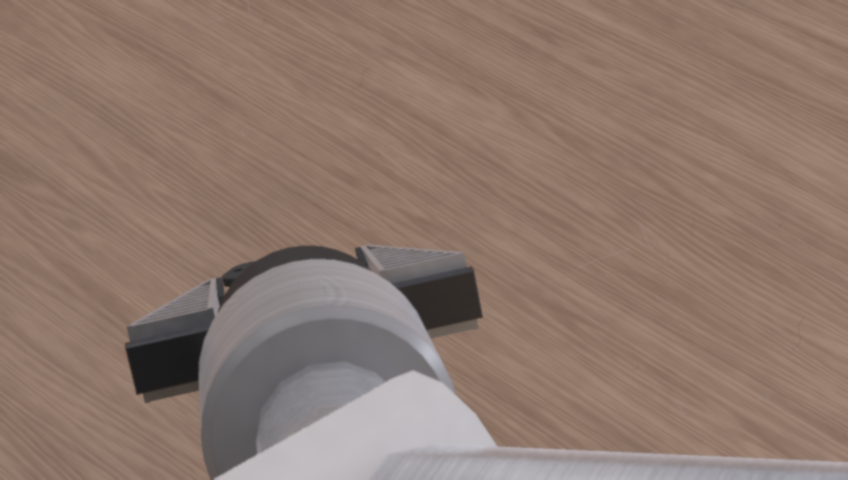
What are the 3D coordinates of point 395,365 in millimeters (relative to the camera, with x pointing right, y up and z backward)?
(-8, -34, -477)

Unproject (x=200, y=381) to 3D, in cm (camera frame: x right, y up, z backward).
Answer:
(-6.5, -4.1, -50.9)

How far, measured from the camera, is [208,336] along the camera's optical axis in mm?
523

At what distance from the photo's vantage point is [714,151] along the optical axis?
49.51 inches

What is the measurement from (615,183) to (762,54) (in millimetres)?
201

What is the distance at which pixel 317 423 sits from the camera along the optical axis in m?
0.411

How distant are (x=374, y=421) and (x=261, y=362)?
7.8 centimetres

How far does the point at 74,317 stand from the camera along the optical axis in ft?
3.659

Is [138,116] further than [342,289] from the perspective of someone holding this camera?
Yes

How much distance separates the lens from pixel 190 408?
1062 millimetres

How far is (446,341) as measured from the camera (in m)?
1.110

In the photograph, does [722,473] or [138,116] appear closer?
[722,473]

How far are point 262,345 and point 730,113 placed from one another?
0.872 m

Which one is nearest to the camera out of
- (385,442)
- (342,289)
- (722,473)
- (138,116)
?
(722,473)

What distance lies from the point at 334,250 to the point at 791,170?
737mm

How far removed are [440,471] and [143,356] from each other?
8.63 inches

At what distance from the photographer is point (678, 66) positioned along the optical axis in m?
1.331

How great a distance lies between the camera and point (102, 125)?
1.258m

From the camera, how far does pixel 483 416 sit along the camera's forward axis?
106.4 centimetres

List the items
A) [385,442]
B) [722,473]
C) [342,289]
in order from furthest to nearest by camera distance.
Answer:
[342,289] > [385,442] > [722,473]

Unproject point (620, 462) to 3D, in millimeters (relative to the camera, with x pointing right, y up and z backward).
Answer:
(40, -46, -357)

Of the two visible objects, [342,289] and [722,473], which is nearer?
[722,473]

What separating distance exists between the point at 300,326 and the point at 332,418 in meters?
0.067
